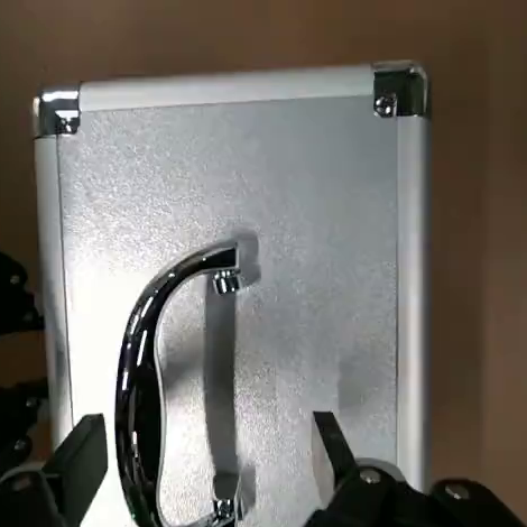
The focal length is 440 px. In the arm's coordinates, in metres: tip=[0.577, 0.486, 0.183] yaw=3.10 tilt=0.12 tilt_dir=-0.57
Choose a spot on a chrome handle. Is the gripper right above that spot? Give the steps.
Chrome handle: pixel (142, 380)
Spot straight below the gripper: (220, 402)
Offset right in the image ≈ -0.023 m
Offset up in the image ≈ 0.018 m
Image right, in the arm's axes = (cos(yaw), sin(yaw)) = (cos(3.10), sin(3.10)) = (-0.999, 0.042)
Image up, in the arm's axes = (-sin(yaw), cos(yaw)) = (-0.042, -0.999)
Move = offset right × image right + offset up × image up = -0.023 × (-0.999, 0.042) + 0.018 × (-0.042, -0.999) = (0.022, -0.019) m
New position = tip + move = (0.577, 0.486) + (0.022, -0.019) = (0.599, 0.467) m
Length of the move = √(0.022² + (-0.019)²) = 0.029 m
Lined up (within 0.02 m)? 0.029 ≥ 0.02, so no
